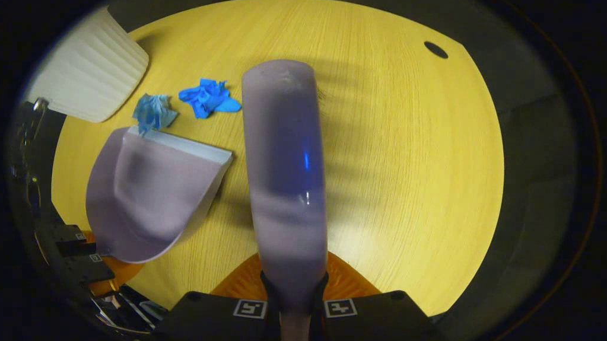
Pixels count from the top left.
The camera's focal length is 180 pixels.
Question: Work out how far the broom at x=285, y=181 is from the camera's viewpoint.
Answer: Around 8.4 cm.

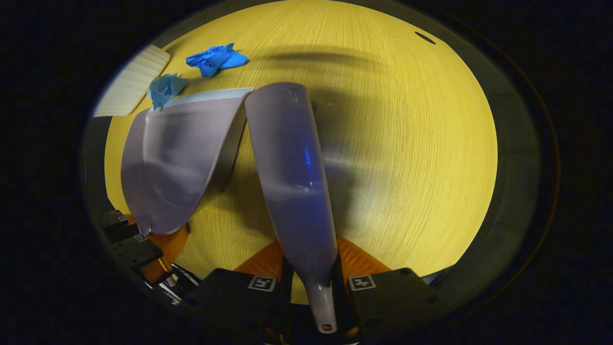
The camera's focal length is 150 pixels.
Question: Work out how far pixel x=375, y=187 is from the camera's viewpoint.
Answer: Around 15.2 cm.

